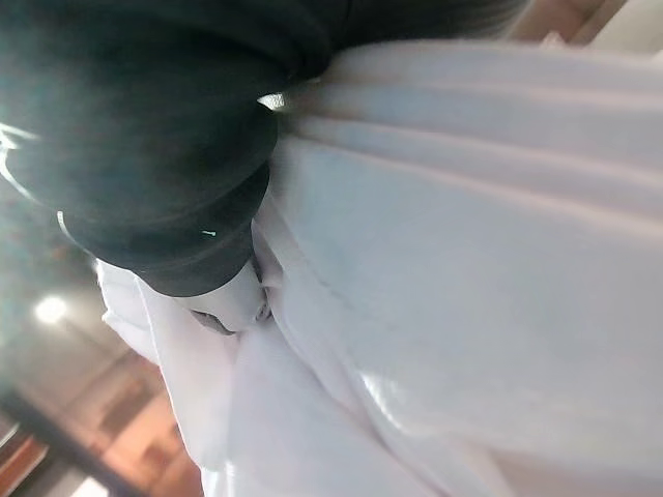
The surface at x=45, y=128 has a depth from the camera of 55 mm.
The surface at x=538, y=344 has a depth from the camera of 83 mm.
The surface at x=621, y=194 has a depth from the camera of 67 mm.
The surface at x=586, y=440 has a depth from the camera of 74 mm.
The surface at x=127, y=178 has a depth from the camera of 62 mm.
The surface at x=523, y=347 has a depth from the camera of 87 mm.
